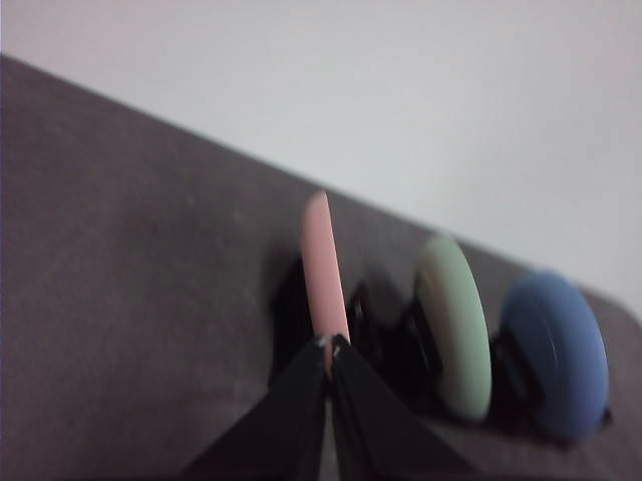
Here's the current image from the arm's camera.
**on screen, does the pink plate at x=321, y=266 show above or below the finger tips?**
Above.

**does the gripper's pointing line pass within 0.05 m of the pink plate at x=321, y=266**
No.

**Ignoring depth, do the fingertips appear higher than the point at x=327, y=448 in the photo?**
Yes.

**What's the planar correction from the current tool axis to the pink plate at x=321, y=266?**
Left 0.007 m; down 0.073 m.

